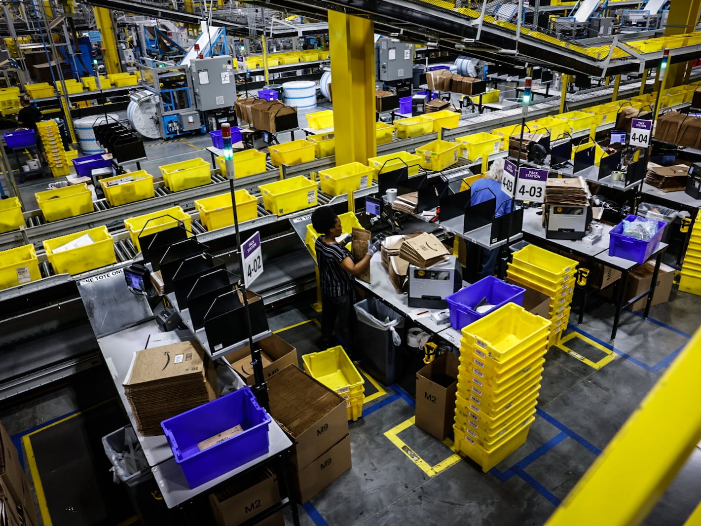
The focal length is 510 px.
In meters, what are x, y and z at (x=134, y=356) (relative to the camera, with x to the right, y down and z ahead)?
(-1.66, 0.72, 3.95)

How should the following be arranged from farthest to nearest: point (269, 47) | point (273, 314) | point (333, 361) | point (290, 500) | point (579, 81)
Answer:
point (269, 47)
point (579, 81)
point (273, 314)
point (333, 361)
point (290, 500)

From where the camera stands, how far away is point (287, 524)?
420cm

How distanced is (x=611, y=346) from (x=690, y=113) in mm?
7350

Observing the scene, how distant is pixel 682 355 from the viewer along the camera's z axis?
872 millimetres

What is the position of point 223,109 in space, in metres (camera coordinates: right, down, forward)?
(-3.57, -4.34, 14.45)

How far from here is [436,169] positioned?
26.6 feet

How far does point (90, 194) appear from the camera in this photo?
683 centimetres

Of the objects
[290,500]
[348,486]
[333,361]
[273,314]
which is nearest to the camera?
[290,500]

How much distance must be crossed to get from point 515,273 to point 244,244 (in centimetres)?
355

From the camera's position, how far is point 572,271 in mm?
5606

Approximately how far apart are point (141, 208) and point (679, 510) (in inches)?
276

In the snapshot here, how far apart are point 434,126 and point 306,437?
24.8 feet

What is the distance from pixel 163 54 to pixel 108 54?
2.03 m

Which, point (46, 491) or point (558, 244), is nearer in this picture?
point (46, 491)

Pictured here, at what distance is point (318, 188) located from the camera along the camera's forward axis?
7.86m

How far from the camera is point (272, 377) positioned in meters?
4.59

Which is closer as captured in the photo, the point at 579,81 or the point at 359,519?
the point at 359,519

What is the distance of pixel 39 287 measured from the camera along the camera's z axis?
5.41 meters

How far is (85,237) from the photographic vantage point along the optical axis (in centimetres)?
593

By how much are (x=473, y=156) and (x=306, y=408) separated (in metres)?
5.70

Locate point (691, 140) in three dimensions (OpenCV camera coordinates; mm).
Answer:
(5846, -2091, 8696)

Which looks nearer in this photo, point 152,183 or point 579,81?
point 152,183
